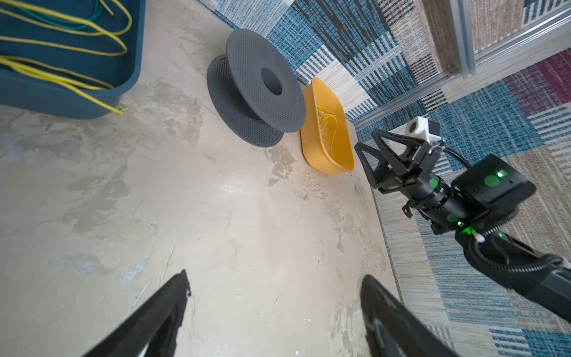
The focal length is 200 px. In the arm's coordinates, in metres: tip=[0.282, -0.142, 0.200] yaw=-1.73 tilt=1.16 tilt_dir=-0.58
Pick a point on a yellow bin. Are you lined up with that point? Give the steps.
Yellow bin: at (320, 150)
Going straight down, the gripper lands at: (151, 294)
Offset right in the image: about 0.265 m
Offset up in the image: about 0.269 m
Image right, in the arm's axes = (cos(yaw), sin(yaw)) = (cos(-1.73), sin(-1.73)) = (-0.159, -0.987)
Image up, in the arm's axes = (-sin(yaw), cos(yaw)) = (0.987, -0.159)
Move = offset right * image right + offset up * image up = 0.265 * (-0.159, -0.987) + 0.269 * (0.987, -0.159) = (0.223, -0.304) m
Target = tip + move = (0.282, -0.142) + (0.223, -0.304) = (0.505, -0.446) m
Distance to move = sqrt(0.223^2 + (-0.304)^2) = 0.377 m
Lined up (within 0.02 m)? 0.377 >= 0.02, so no
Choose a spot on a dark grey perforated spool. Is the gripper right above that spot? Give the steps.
Dark grey perforated spool: at (250, 128)
Going straight down, the gripper lands at: (151, 294)
Offset right in the image: about 0.101 m
Offset up in the image: about 0.264 m
Image right, in the arm's axes = (cos(yaw), sin(yaw)) = (cos(-1.73), sin(-1.73)) = (-0.159, -0.987)
Image up, in the arm's axes = (-sin(yaw), cos(yaw)) = (0.987, -0.159)
Move = offset right * image right + offset up * image up = 0.101 * (-0.159, -0.987) + 0.264 * (0.987, -0.159) = (0.245, -0.142) m
Target = tip + move = (0.282, -0.142) + (0.245, -0.142) = (0.527, -0.284) m
Distance to move = sqrt(0.245^2 + (-0.142)^2) = 0.283 m
Lined up (within 0.02 m)? 0.283 >= 0.02, so no
